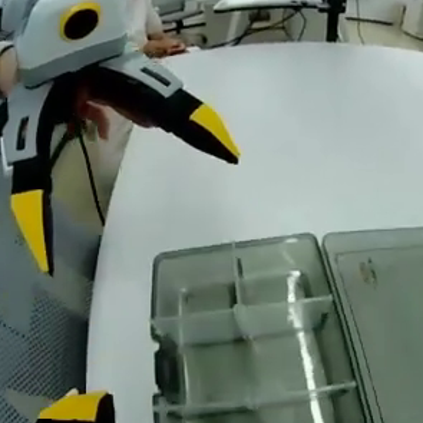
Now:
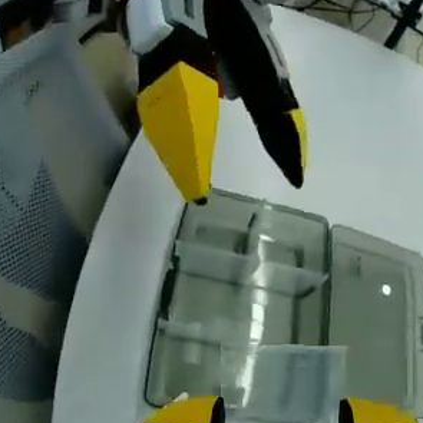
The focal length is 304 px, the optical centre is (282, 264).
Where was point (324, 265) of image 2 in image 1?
[328, 286]
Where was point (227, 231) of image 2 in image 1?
[218, 287]
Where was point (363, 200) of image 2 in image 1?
[356, 196]
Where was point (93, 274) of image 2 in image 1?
[101, 374]
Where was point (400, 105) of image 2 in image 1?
[361, 88]
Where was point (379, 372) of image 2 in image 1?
out of view
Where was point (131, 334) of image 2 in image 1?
out of view
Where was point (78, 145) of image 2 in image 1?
hidden
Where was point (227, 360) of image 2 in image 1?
out of view
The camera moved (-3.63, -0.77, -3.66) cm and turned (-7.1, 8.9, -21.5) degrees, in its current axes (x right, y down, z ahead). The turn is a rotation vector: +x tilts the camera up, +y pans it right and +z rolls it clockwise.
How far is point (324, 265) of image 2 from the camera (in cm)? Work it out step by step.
Same point in image 1: (328, 286)
Lens distortion: small
With the camera's turn undone = (328, 286) rotated by (7.1, -8.9, 21.5) degrees = (277, 255)
Disparity in x = 277 - 324 = -47 px
Pixels from centre = 277 - 282 = -5 px
Depth = (focal length · move right - pixels from centre · move ahead) / disparity = (304 · (-3.63) - (-5) · (-3.66)) / (-47) = (-1103.52 - 18.3) / (-47) = -1121.82 / (-47) = 23.9 cm
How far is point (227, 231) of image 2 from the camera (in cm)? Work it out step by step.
Same point in image 1: (218, 287)
Lens distortion: small
With the camera's turn undone = (218, 287) rotated by (7.1, -8.9, 21.5) degrees = (170, 215)
Disparity in x = 170 - 227 = -57 px
Pixels from centre = 170 - 282 = -112 px
Depth = (focal length · move right - pixels from centre · move ahead) / disparity = (304 · (-3.63) - (-112) · (-3.66)) / (-57) = (-1103.52 - 409.92) / (-57) = -1513.44 / (-57) = 26.6 cm
